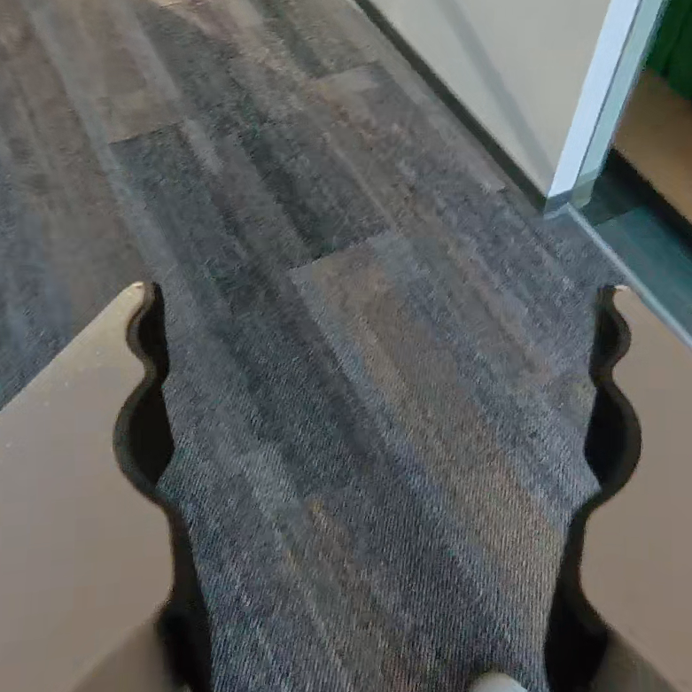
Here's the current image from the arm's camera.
Give the 3D distance separating point <57, 41> and point <101, 97>. Answer: Around 0.9 ft
What's the depth to point <346, 233>? Answer: Around 5.2 ft
Between point <680, 141> and point <640, 528>, which is at greater depth? Answer: Point <680, 141>
depth of point <273, 418> Answer: Around 4.4 ft
How far from point <346, 233> is point <680, 141>? Answer: Around 2.6 ft
Report the point-to-point distance between point <509, 260> and point <640, 528>. Answer: Around 4.9 ft
What's the distance from my viewpoint to point <101, 97>? Answer: Around 6.0 ft
which is deeper point <57, 41> or point <509, 260> Answer: Point <57, 41>
